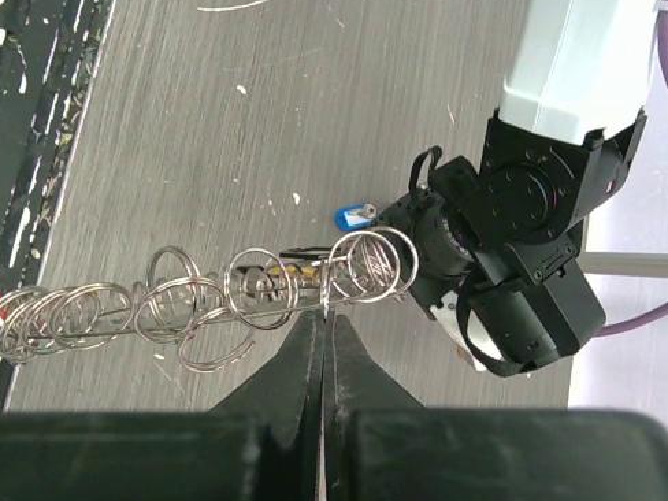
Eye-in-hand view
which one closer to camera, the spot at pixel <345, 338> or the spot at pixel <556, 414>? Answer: the spot at pixel <556, 414>
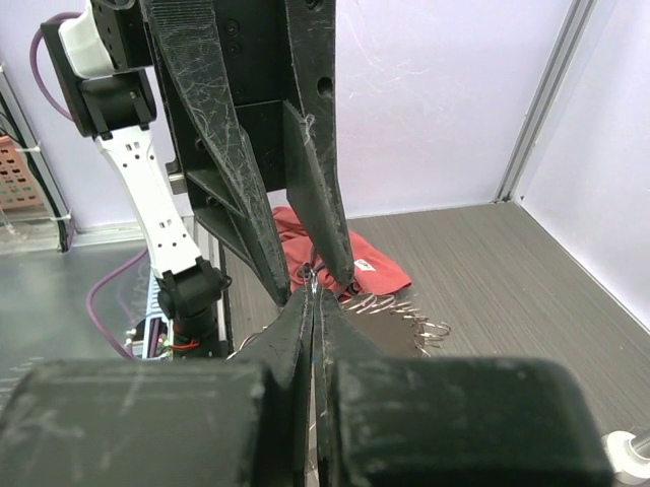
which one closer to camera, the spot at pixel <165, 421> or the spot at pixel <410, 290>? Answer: the spot at pixel <165, 421>
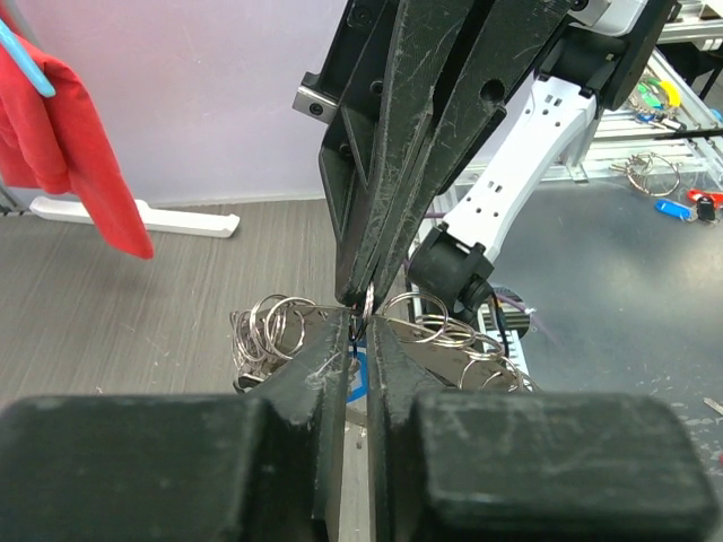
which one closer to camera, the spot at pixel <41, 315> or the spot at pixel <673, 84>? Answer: the spot at pixel <41, 315>
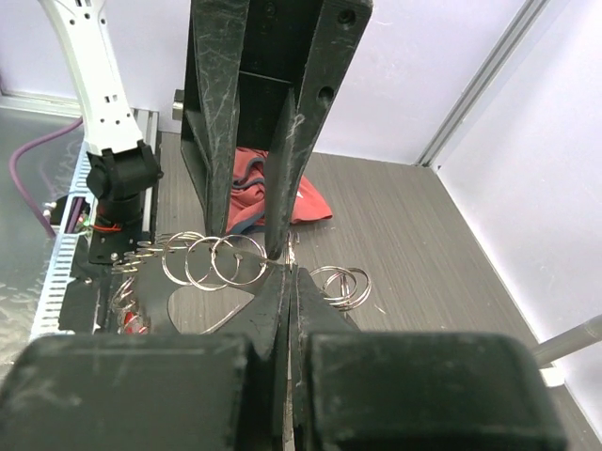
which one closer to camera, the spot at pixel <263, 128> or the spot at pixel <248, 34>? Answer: the spot at pixel <248, 34>
